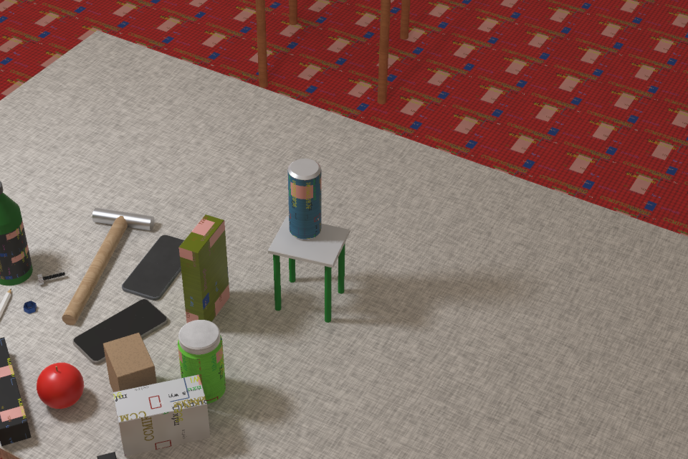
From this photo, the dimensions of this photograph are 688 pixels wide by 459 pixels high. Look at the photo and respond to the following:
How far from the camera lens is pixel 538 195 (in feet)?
7.582

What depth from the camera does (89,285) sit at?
207.9cm

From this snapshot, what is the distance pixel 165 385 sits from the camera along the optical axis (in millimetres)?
1834

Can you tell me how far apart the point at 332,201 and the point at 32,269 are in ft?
1.840

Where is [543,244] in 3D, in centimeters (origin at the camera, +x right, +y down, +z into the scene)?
(36.3, 2.7, 220.6)

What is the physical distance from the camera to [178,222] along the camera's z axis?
7.345 ft

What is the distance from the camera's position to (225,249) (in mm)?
2014

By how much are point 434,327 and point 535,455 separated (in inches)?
11.87

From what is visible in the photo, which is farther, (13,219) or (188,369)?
(13,219)

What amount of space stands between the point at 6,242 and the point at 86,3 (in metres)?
2.306

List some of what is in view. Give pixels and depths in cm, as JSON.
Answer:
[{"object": "box", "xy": [162, 414], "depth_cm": 179.6}, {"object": "nut", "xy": [29, 305], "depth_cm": 206.6}]

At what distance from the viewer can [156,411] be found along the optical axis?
1796mm

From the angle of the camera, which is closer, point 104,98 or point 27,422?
point 27,422

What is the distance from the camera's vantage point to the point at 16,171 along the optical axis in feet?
7.702

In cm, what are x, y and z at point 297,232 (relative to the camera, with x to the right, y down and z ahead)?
(-7.6, 0.4, 198.5)

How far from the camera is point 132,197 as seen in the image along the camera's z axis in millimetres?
2292

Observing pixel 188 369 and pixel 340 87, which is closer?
pixel 188 369

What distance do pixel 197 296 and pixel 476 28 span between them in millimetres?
2353
